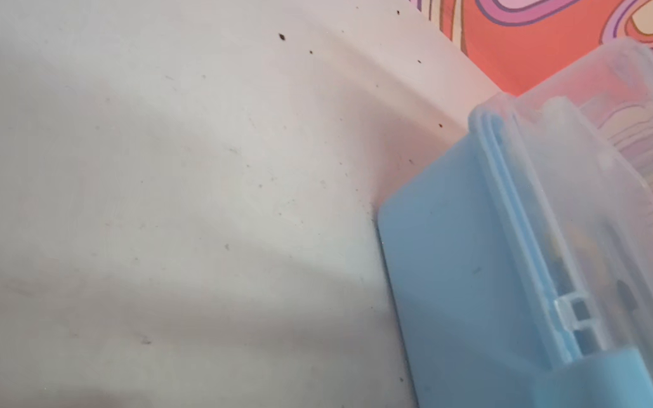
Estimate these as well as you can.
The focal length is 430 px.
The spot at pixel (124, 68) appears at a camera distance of 16 cm.
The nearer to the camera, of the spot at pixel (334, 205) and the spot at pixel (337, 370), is the spot at pixel (337, 370).
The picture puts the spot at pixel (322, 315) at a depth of 16 cm.
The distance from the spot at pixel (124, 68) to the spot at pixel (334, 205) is 10 cm.
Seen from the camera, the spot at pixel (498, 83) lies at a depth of 57 cm.
